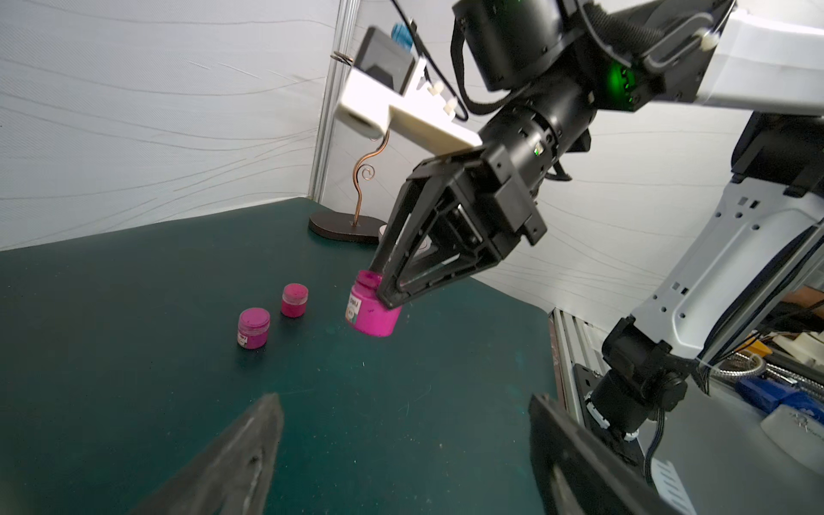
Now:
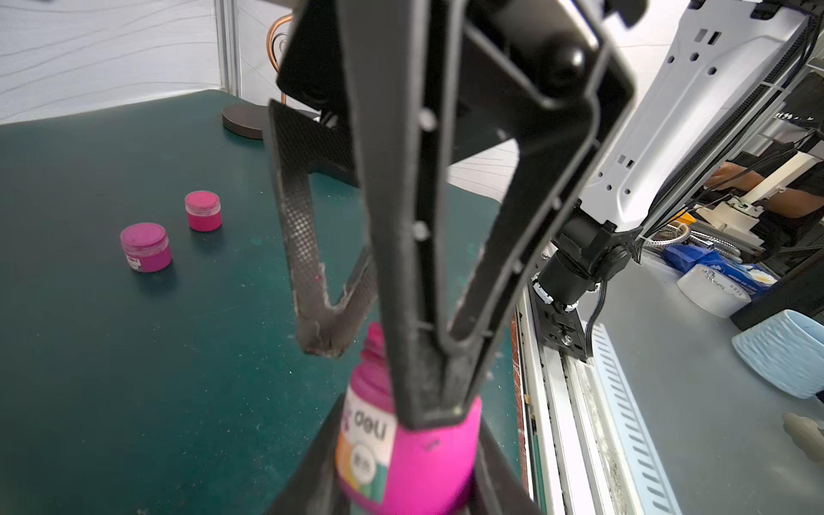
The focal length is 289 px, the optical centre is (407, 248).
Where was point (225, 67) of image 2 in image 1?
[314, 181]
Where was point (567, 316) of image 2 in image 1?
[626, 446]
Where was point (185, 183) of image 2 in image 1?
[281, 275]
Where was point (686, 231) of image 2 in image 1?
[761, 363]
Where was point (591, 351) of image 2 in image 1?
[655, 488]
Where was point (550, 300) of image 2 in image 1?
[606, 425]
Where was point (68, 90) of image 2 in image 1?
[210, 199]
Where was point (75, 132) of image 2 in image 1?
[209, 229]
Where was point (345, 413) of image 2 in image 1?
moved
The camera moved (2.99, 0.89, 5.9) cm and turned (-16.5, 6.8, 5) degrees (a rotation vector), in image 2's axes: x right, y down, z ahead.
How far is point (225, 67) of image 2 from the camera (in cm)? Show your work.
Match in image 1: (314, 181)
Lens distortion: small, but non-square pixels can throw off triangulation
Depth by eye ≈ 67.2 cm
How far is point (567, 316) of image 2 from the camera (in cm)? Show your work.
Match in image 1: (626, 446)
Lens distortion: small, but non-square pixels can throw off triangulation
Depth by eye ≈ 40.8 cm
